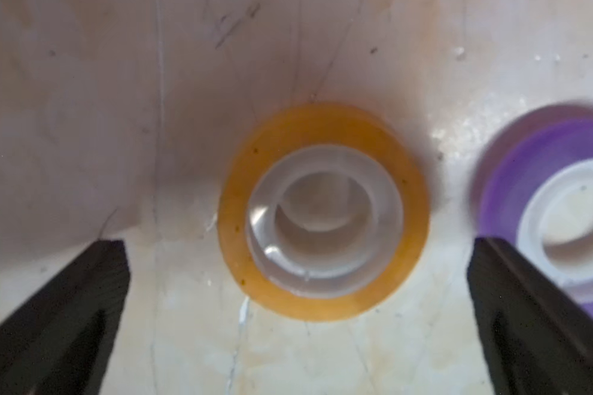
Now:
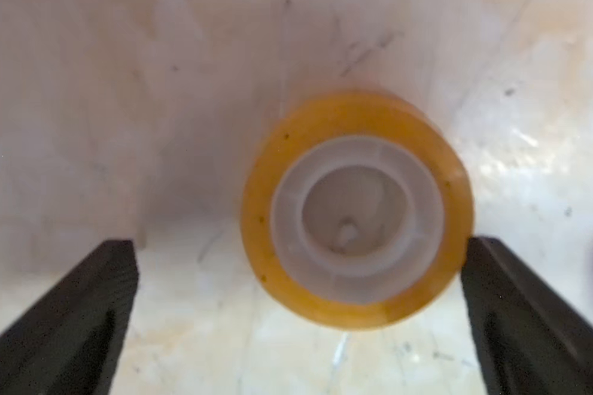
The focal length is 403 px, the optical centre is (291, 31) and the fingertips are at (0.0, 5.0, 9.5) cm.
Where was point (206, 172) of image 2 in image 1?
[96, 150]
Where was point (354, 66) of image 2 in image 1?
[227, 37]
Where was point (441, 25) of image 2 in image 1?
out of view
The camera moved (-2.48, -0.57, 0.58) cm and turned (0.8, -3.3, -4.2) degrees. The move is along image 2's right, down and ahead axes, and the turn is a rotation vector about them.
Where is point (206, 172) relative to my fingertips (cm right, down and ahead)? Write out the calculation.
Match in image 1: (96, 150)
Lens distortion: small
With the camera's turn undone = (96, 150) rotated by (-0.8, 3.3, 4.2) degrees = (115, 139)
Disparity in x = 115 - 206 = -91 px
Pixels from centre = 115 - 291 = -176 px
Depth = (focal length * move right - pixels from centre * move ahead) / disparity = (403 * (-2.48) - (-176) * 0.58) / (-91) = (-999.44 - (-102.08)) / (-91) = -897.36 / (-91) = 9.9 cm
Right of the camera ~ -2.1 cm
Down from the camera ~ 3.2 cm
From the fingertips = (right, down, depth) - fingertips = (-2.1, 3.2, 9.9) - (0.0, 5.0, 9.5) = (-2.1, -1.8, 0.4) cm
Between the fingers? maybe
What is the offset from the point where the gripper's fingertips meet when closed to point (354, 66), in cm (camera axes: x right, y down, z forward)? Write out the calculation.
Match in image 1: (227, 37)
Lens distortion: small
With the camera's turn undone = (227, 37) rotated by (-0.8, 3.3, 4.2) degrees = (250, 39)
Disparity in x = 250 - 354 = -104 px
Pixels from centre = 250 - 291 = -41 px
Depth = (focal length * move right - pixels from centre * move ahead) / disparity = (403 * (-2.48) - (-41) * 0.58) / (-104) = (-999.44 - (-23.78)) / (-104) = -975.66 / (-104) = 9.4 cm
Right of the camera = (x - centre x) * depth / focal length = (354 - 291) * 9.4 / 403 = 1.5 cm
Down from the camera = (y - centre y) * depth / focal length = (66 - 31) * 9.4 / 403 = 0.8 cm
From the fingertips = (right, down, depth) - fingertips = (1.5, 0.8, 9.4) - (0.0, 5.0, 9.5) = (1.5, -4.2, -0.1) cm
Between the fingers? no
